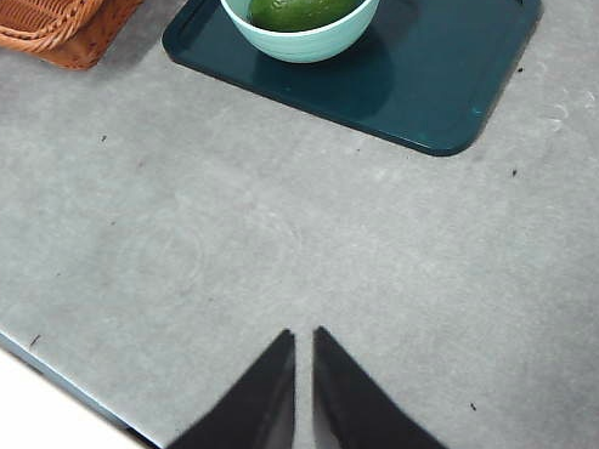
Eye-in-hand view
- more remote of pixel 290,30 and pixel 401,317: pixel 290,30
- depth to pixel 54,141: 43.0 centimetres
- closer to viewer pixel 410,447 vs pixel 188,341: pixel 410,447
